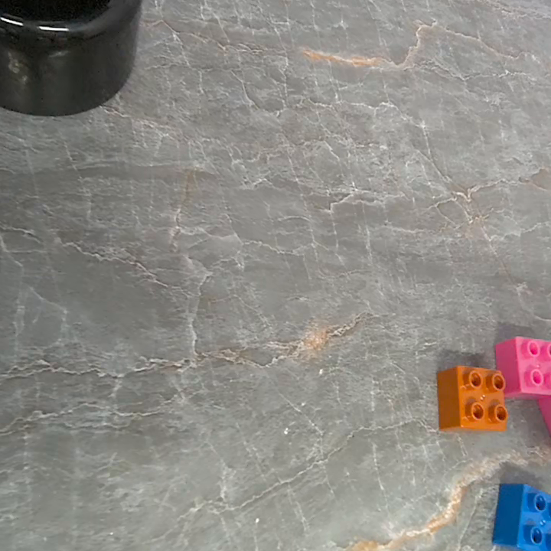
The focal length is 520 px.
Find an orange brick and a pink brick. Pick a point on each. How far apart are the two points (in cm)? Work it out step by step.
Orange brick: at (473, 390), depth ≈ 28.7 cm
Pink brick: at (523, 355), depth ≈ 30.7 cm
Difference in the image plane ≈ 3.9 cm
Depth difference = 30.7 - 28.7 = 2.0 cm
Distance = √(difference in the image plane² + depth difference²) = √(3.9² + 2.0²) = 4.4 cm
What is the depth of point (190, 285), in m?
0.25
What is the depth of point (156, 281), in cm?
24.1
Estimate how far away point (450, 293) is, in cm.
31.9
